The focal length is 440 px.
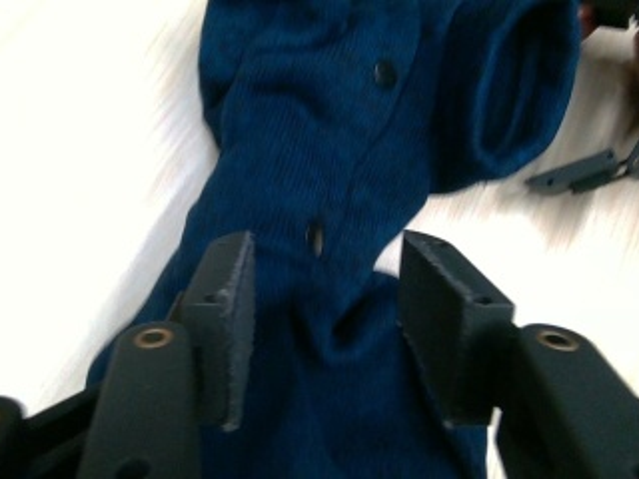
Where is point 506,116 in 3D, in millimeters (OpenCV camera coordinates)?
(82, -55, 198)

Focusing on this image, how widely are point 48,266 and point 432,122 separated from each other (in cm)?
19.2

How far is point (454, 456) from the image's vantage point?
0.193m

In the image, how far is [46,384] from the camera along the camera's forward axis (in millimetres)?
177

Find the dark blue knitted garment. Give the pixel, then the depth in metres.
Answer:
(346, 130), 0.194 metres

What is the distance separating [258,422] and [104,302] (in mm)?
88

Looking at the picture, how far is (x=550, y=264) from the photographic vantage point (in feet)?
0.784

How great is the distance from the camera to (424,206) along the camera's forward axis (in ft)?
0.772

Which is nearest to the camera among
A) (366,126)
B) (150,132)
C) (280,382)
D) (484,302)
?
(484,302)

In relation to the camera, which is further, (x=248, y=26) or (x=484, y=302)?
(x=248, y=26)

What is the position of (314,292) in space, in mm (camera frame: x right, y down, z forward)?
(-2, 22, 184)

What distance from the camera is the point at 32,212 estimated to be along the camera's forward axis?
19.7cm

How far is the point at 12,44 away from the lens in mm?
220

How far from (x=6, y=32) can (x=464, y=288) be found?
0.269 m

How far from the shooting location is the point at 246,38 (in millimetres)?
208

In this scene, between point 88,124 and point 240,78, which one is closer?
point 240,78

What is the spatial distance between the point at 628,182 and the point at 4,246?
0.335 metres

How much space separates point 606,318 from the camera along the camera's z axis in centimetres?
23.5
